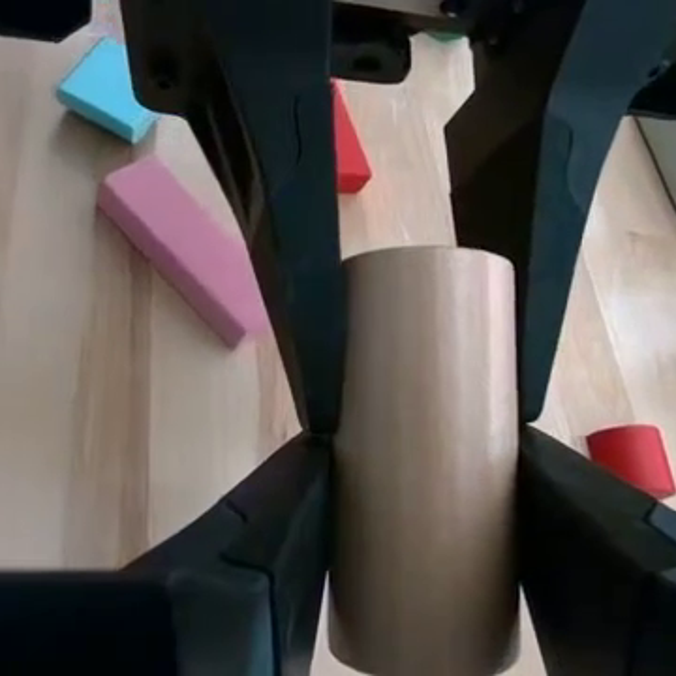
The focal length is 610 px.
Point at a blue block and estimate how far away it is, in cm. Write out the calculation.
Pixel: (96, 94)
Endpoints: (79, 64), (153, 119)
Size in the image = sqrt((153 - 79)**2 + (119 - 64)**2) = 92 px
Real size ~ 3.2 cm
Depth = focal length * real size / size in the image = 610 * 3.2 / 92 = 21.2 cm
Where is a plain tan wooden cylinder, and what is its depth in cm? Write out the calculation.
Pixel: (425, 598)
Endpoints: (337, 461), (515, 461)
Size in the image = 515 - 337 = 178 px
Real size ~ 2.6 cm
Depth = focal length * real size / size in the image = 610 * 2.6 / 178 = 8.9 cm
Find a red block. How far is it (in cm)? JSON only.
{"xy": [353, 171], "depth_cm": 26.7}
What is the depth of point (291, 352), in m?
0.094
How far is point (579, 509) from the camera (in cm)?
7.2
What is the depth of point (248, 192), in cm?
10.6
